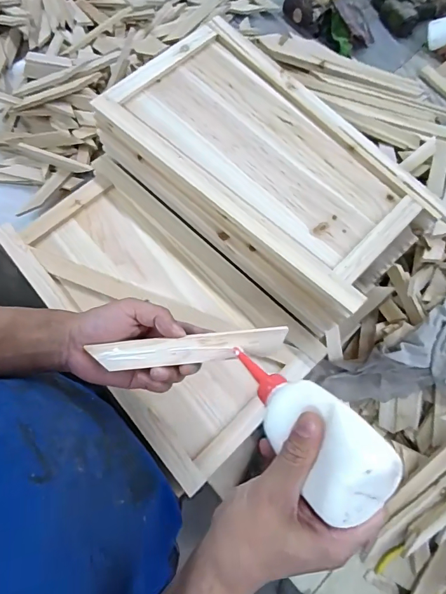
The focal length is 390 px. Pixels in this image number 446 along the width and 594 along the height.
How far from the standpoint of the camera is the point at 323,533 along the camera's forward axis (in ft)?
0.87

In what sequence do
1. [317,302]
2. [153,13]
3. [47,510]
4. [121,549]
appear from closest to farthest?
[47,510] < [121,549] < [317,302] < [153,13]

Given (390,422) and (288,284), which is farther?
(390,422)

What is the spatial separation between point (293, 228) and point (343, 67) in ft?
2.04

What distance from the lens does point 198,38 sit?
589mm

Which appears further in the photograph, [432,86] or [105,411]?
[432,86]

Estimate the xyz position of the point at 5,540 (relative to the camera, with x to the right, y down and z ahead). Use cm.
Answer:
(-13.5, 15.0, 23.2)

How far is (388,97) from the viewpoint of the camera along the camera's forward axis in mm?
867

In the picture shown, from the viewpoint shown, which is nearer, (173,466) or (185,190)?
(173,466)

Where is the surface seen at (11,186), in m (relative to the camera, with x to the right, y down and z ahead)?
(-0.462, -0.241, 0.810)

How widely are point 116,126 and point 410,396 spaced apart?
2.072ft

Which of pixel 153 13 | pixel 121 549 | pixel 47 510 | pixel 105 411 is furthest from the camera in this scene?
pixel 153 13

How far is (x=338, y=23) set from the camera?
3.047 ft

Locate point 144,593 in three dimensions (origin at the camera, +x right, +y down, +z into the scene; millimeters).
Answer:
(-72, 263, 343)

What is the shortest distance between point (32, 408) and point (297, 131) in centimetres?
48.6

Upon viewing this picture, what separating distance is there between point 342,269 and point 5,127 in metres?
0.80

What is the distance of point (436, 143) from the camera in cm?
77.2

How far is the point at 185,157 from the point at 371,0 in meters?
0.88

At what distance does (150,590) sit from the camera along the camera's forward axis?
351mm

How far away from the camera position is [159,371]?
15.04 inches

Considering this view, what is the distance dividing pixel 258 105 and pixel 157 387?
0.43 meters

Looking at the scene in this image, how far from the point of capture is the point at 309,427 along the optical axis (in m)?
0.28

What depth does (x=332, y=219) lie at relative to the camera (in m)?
0.52
